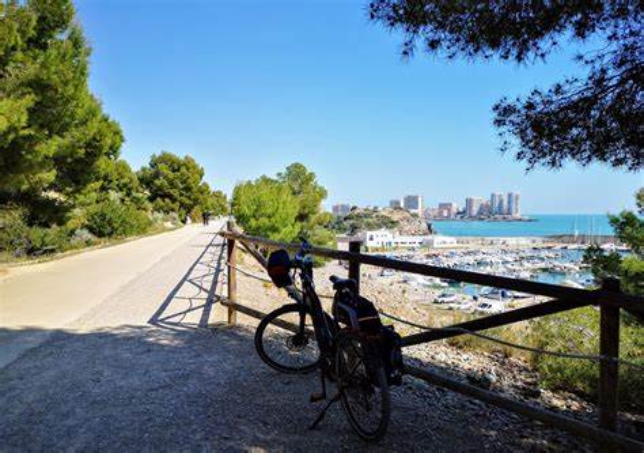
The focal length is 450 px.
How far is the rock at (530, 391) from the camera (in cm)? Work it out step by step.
Opposite edges: (520, 391), (541, 392)
Actual size ≈ 30.2 cm
Size in pixels = √((541 − 520)² + (392 − 391)²) = 21 px
Distance from the camera = focal length × actual size ÷ size in pixels = 450 × 30.2 ÷ 21 = 647.1 cm
